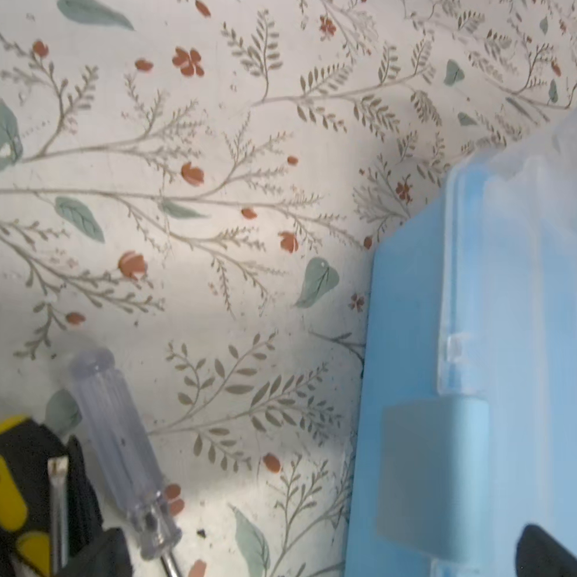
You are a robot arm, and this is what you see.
the yellow-and-black handle near x=9, y=485 sideways distance from gripper (m): 0.093 left
fingertip plane to the yellow-and-black handle near x=9, y=485 (m): 0.025
